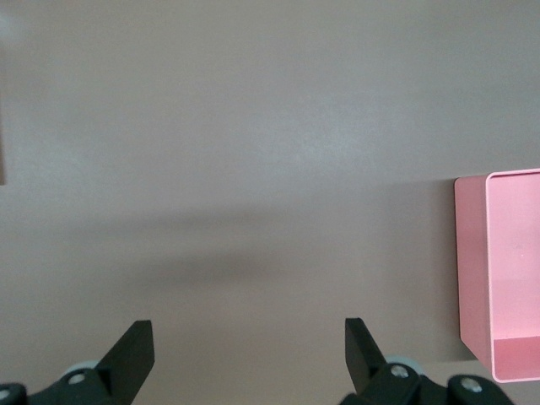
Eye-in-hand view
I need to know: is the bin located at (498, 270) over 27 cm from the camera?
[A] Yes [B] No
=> [A]
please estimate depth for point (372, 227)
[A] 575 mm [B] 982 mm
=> [A]
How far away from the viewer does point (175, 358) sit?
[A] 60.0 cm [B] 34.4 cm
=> [A]
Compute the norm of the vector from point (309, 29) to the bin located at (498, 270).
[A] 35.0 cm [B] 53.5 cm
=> [B]
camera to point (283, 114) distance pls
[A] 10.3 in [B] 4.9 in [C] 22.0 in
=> [C]
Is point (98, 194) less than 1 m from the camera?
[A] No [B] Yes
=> [B]
